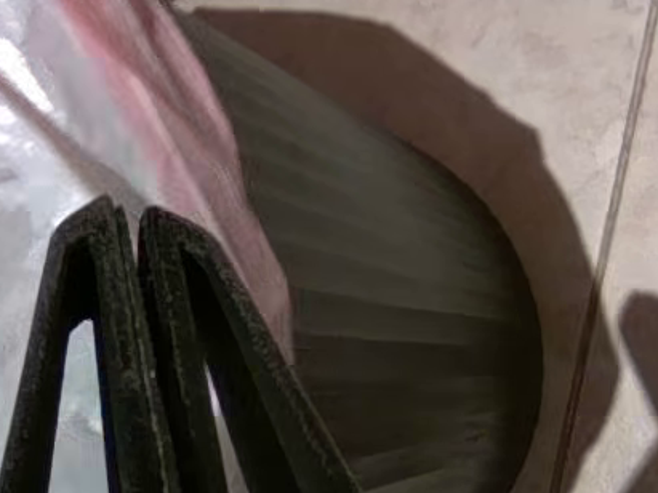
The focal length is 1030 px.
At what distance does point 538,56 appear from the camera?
1.382 feet

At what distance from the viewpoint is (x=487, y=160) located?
16.77 inches

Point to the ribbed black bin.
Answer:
(391, 340)

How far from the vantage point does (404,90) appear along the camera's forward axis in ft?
1.456

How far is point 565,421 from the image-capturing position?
0.403 meters

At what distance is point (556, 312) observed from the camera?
1.340 ft

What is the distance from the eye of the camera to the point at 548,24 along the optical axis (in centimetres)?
42.0

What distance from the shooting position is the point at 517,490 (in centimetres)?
40.8

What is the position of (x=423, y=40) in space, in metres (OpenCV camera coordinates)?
(0.034, -0.083, 0.442)

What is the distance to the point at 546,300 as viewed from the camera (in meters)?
0.411
